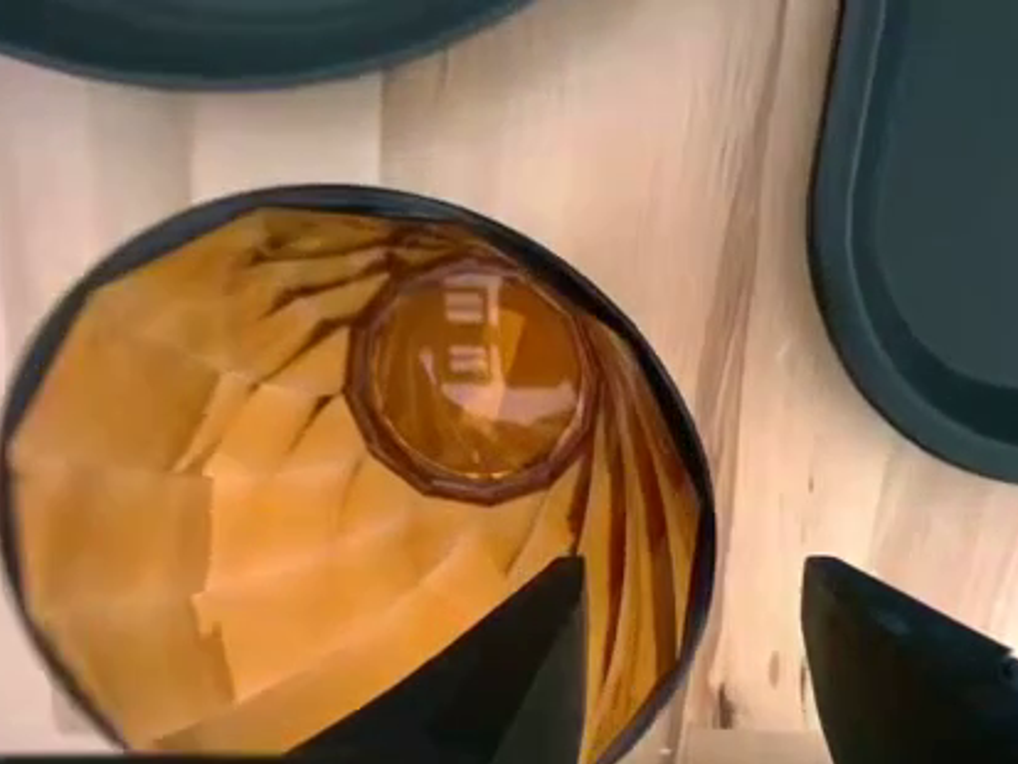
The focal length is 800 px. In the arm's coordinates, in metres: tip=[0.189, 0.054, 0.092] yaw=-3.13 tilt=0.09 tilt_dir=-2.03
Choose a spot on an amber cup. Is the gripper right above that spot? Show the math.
Amber cup: at (341, 469)
Going straight down, the gripper lands at: (655, 406)
Error right in the image: about -0.084 m
Error up in the image: about -0.017 m
Image right, in the arm's axes = (cos(yaw), sin(yaw)) = (cos(-3.13), sin(-3.13)) = (-1.000, -0.012)
Image up, in the arm's axes = (-sin(yaw), cos(yaw)) = (0.012, -1.000)
Move = error right * image right + error up * image up = -0.084 * (-1.000, -0.012) + (-0.017) * (0.012, -1.000) = (0.084, 0.018) m
New position = tip + move = (0.189, 0.054) + (0.084, 0.018) = (0.273, 0.072) m
Distance to move = sqrt(0.084^2 + 0.018^2) = 0.086 m
Lined up (within 0.02 m)? 0.086 >= 0.02, so no
